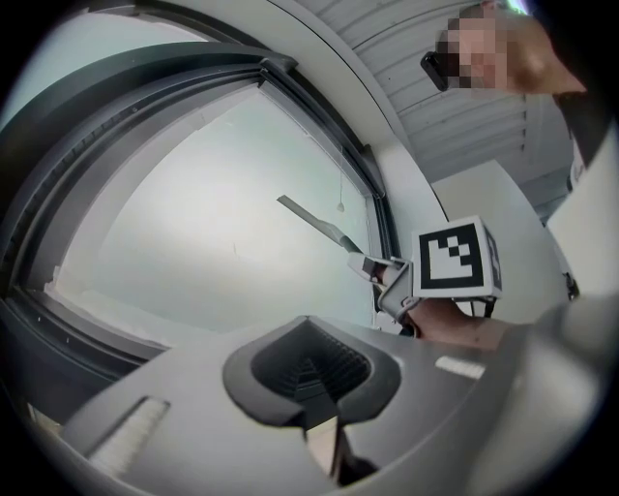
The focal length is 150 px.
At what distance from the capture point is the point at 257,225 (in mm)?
249

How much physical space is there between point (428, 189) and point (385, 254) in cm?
43.6

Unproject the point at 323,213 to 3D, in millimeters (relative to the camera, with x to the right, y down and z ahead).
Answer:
(44, -97, 418)

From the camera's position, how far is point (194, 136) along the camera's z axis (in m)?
0.187

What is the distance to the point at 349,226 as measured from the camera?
52.8 cm

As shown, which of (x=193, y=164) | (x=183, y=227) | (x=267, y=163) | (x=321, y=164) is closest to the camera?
(x=183, y=227)

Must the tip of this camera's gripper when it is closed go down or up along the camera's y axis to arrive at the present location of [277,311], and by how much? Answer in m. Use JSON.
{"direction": "down", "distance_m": 0.054}

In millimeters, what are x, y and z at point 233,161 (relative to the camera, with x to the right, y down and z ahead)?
(-144, -165, 241)

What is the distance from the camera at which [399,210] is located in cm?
68.9

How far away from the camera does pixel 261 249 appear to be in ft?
0.797

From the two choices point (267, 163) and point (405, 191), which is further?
point (405, 191)

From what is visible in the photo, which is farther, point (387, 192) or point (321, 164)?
point (387, 192)

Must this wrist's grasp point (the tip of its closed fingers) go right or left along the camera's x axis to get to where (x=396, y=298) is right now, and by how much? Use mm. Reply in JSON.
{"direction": "right", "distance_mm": 75}

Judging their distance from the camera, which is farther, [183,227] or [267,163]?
[267,163]

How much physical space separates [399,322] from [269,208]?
273 millimetres

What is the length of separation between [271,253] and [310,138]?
0.527m

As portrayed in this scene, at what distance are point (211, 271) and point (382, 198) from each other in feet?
2.735

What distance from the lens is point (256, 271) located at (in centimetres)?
22.5

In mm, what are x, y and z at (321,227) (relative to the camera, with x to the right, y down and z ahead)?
(30, -44, 323)

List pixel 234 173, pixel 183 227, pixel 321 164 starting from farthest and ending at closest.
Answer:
pixel 321 164
pixel 234 173
pixel 183 227

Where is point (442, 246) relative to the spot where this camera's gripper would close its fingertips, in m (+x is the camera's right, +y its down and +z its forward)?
(0.103, -0.054, -0.014)

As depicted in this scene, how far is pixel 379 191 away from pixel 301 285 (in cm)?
68.4

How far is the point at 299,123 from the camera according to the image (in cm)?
46.8

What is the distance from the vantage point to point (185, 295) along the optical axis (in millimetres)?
143

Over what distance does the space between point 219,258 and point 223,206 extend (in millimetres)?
84

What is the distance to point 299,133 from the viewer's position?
0.461 metres

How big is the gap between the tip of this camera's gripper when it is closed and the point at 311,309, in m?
0.192
